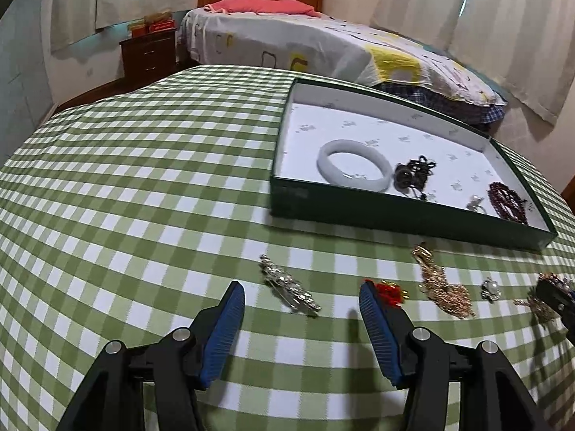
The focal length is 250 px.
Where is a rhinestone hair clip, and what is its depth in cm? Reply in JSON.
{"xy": [292, 292], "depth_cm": 13.2}
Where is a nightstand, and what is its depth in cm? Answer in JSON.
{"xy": [148, 56], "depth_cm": 127.5}
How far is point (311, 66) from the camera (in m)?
0.57
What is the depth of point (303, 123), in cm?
25.8
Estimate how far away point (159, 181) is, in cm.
17.3
